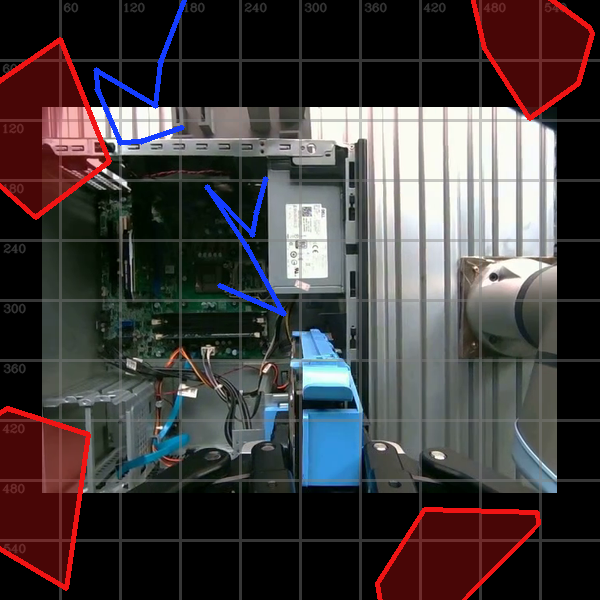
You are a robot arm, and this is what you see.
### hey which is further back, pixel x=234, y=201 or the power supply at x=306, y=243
Pixel x=234, y=201

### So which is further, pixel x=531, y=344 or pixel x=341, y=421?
Pixel x=531, y=344

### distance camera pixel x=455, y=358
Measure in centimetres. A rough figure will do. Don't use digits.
Fifty-one centimetres

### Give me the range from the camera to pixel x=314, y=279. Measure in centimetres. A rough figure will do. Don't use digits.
Thirty-four centimetres

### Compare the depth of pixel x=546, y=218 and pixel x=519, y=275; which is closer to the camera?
Pixel x=519, y=275

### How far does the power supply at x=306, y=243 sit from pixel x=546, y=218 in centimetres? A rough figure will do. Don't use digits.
Forty-four centimetres

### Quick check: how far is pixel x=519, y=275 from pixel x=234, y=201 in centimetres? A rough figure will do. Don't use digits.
Forty centimetres

